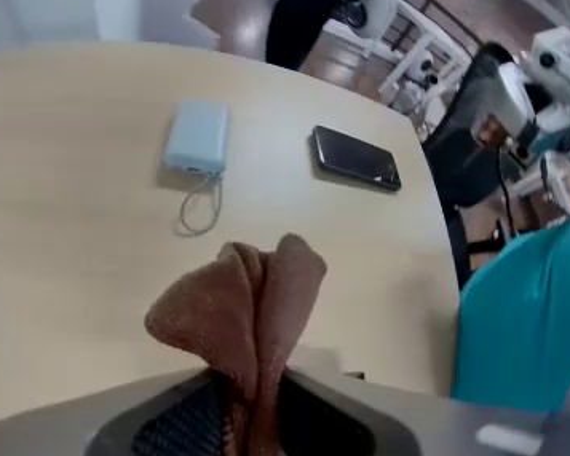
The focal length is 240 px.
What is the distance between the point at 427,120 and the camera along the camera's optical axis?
6.836ft

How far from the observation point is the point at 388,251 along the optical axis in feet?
1.106

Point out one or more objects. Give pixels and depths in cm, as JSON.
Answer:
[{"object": "cloth", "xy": [245, 324], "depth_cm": 9.8}]

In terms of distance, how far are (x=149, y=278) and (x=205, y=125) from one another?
17.7cm

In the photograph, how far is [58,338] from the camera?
0.132 metres

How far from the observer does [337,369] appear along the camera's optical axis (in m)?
0.240

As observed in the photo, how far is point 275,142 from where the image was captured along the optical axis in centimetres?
31.8

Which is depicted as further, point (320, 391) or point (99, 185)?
point (99, 185)

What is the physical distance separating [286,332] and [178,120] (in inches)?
9.68

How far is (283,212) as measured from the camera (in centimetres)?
28.1

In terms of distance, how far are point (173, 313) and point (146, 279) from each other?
126 mm

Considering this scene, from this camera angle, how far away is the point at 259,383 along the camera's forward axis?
0.093 meters

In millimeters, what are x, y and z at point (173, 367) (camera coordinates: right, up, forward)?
(-92, -119, 169)

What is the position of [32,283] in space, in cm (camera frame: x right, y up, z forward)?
(-21.7, -4.4, 13.7)

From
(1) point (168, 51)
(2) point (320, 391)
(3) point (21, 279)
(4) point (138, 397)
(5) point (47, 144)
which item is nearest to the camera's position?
(4) point (138, 397)

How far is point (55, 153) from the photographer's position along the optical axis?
185 mm

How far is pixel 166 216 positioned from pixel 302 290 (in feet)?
0.547

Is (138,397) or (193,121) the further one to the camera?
(193,121)
